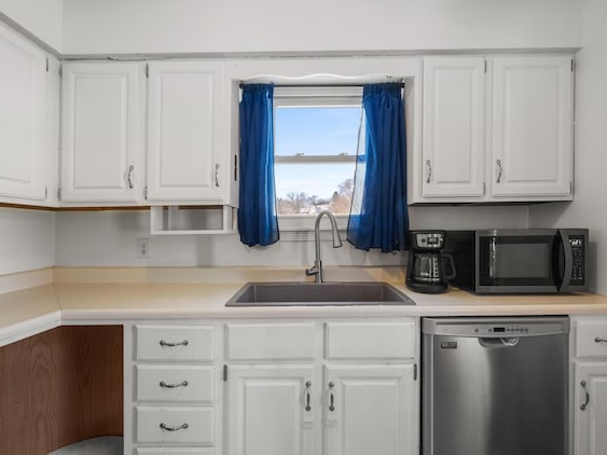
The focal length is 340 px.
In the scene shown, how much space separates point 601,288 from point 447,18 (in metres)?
1.55

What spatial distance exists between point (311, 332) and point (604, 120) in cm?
169

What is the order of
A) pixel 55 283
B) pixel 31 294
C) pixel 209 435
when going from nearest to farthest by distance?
pixel 209 435, pixel 31 294, pixel 55 283

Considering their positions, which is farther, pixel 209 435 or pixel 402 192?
pixel 402 192

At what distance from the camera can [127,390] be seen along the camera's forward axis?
1.36 meters

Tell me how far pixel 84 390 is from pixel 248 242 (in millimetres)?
1164

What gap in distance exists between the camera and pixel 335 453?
4.59 feet

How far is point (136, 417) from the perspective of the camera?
4.49ft

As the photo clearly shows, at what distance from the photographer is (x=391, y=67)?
5.80 ft

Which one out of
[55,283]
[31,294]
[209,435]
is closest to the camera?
[209,435]

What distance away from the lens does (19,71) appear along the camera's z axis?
1516 mm

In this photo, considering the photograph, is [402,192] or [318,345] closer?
[318,345]

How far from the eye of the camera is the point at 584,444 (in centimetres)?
142

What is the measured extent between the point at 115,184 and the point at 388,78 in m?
1.57

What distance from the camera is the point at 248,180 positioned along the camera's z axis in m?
1.96

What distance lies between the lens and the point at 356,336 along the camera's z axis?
1.39m

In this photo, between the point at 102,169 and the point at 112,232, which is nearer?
the point at 102,169

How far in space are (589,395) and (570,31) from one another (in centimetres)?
174

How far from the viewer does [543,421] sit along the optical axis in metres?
1.38

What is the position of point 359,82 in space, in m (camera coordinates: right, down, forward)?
(0.33, -0.85, 1.97)

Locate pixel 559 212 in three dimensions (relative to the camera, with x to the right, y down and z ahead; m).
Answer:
(1.43, -0.08, 1.87)

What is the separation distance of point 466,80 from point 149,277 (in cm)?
209

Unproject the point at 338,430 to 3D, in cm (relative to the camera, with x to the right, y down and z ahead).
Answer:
(14, 85, 139)
